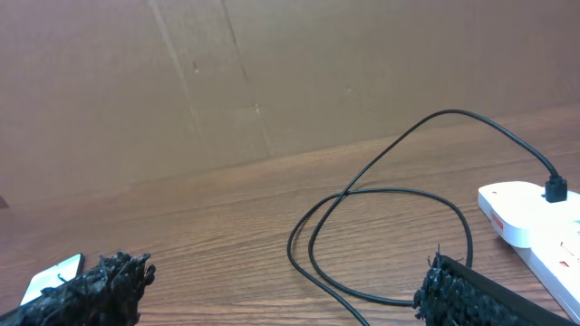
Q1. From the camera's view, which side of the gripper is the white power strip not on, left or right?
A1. left

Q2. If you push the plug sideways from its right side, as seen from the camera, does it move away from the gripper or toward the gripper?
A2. toward the gripper

